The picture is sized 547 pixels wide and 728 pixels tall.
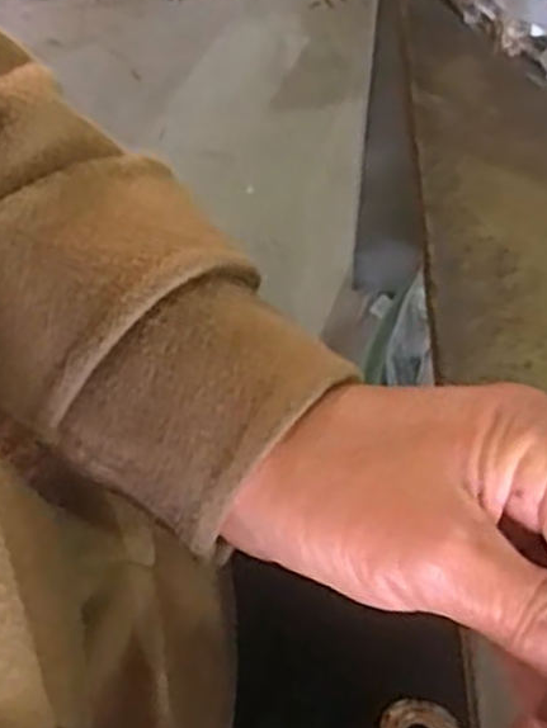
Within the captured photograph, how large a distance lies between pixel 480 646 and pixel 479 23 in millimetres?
250

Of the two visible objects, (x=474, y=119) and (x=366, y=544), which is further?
(x=474, y=119)

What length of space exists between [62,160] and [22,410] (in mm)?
72

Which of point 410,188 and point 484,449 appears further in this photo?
point 410,188

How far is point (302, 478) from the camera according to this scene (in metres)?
0.238

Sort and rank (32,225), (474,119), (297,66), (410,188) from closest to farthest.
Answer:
(32,225) → (474,119) → (410,188) → (297,66)

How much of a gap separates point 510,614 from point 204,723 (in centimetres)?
21.8

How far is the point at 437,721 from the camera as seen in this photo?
0.876 ft

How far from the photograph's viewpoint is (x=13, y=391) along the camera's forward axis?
0.272 meters

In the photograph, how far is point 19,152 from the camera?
0.910 feet

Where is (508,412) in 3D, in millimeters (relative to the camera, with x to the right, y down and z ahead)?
(59, 12, 245)

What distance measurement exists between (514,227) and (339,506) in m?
0.194

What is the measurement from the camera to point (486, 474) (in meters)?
0.241

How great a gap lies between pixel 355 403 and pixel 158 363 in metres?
0.051

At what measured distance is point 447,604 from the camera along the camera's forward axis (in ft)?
0.774

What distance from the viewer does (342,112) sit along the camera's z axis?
126.6 cm

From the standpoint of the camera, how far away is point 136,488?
27.1cm

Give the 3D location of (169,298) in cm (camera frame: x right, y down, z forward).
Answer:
(-2.7, -1.7, 26.1)

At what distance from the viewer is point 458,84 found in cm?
41.4

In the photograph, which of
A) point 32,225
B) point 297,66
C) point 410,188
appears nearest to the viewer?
point 32,225

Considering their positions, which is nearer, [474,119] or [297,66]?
[474,119]

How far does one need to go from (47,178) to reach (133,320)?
53mm

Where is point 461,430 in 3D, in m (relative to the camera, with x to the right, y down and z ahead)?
(0.047, 0.017, 0.243)
